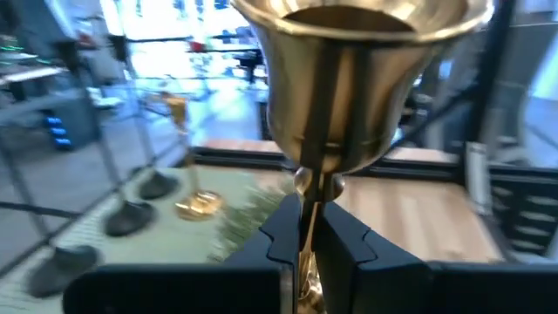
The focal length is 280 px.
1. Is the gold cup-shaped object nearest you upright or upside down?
Upright
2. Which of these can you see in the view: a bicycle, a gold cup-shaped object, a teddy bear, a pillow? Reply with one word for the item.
Cup
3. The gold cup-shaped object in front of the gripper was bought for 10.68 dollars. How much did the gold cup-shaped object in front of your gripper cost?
10.68 dollars
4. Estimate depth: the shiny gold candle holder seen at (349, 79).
The shiny gold candle holder seen at (349, 79) sits 6 centimeters from the camera.
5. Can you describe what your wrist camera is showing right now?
A shiny gold cup-shaped object on a narrow stem is close to the camera, just above the dark gripper fingers. Behind it, out of focus, are a pale green surface with several dark stands and another gold one, and a light wooden surface. The background looks like a bright indoor space with large windows.
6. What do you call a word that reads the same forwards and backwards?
A palindrome
